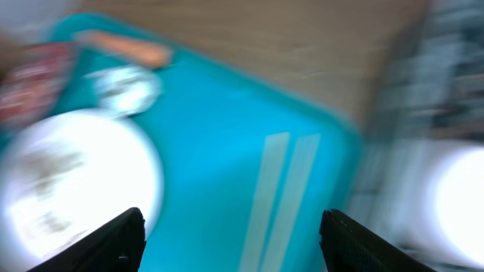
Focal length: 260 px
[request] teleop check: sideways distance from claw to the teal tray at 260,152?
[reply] Right by 3.2 centimeters
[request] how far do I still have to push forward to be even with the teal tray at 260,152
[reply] 19.8 centimeters
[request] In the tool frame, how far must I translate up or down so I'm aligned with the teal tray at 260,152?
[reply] Down by 8.4 centimeters
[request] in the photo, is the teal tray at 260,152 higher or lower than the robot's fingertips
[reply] Higher
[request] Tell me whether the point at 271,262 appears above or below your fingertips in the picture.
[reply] Below
